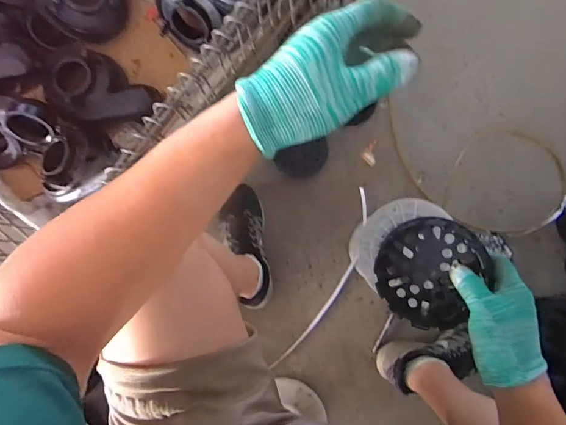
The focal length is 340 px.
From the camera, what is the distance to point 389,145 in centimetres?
83.1

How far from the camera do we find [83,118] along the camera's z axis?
677 mm

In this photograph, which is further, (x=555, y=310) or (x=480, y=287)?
(x=555, y=310)

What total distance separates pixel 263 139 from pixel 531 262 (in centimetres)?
88.1

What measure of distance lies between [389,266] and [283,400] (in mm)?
506

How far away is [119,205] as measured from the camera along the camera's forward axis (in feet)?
0.802

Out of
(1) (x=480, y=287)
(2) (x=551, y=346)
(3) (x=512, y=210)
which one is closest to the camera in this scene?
(1) (x=480, y=287)

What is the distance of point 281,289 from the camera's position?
82.9 cm

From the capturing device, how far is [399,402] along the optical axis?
758 mm

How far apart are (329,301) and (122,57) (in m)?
0.687

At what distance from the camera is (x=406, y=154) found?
914mm

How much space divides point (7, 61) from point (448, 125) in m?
0.946

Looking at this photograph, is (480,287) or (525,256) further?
(525,256)

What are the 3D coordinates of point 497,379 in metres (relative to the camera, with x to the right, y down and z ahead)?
(0.219, 0.170, 0.334)

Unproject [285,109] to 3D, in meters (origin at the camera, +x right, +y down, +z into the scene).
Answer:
(0.003, -0.071, 0.236)

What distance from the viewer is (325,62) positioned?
0.762 ft

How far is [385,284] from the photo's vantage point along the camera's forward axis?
450 millimetres

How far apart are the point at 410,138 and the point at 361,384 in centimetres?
63.8

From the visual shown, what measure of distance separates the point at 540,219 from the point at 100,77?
0.999 meters

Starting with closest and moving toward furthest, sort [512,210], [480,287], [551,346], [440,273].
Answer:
[480,287] < [440,273] < [551,346] < [512,210]

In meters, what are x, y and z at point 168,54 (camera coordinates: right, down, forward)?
(-0.228, -0.318, 0.707)

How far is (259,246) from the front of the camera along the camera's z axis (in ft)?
2.495

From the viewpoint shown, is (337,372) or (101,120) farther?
(337,372)
